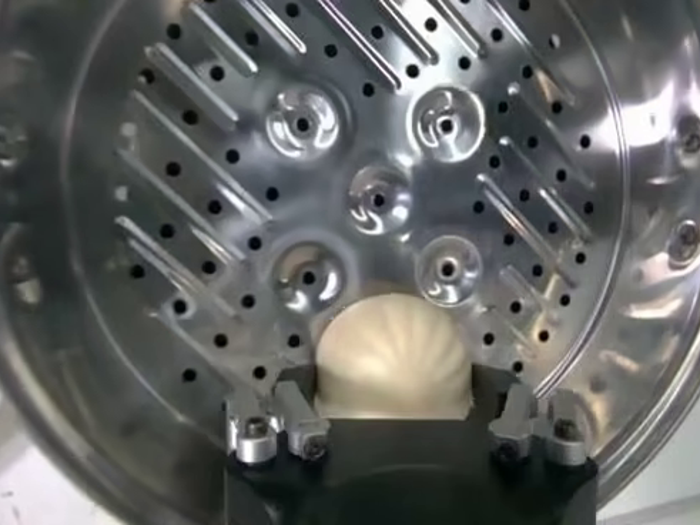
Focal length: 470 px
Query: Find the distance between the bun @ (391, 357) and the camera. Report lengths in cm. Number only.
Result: 22.6
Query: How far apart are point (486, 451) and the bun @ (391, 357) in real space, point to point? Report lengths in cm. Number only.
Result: 8.6
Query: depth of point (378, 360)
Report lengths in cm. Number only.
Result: 22.6
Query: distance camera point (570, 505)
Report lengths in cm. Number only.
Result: 12.3
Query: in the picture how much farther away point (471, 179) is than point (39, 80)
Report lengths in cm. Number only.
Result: 5.7
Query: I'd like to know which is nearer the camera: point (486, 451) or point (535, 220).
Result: point (486, 451)
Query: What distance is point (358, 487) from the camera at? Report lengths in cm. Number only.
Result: 12.9
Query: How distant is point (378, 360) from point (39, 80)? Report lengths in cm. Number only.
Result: 17.9
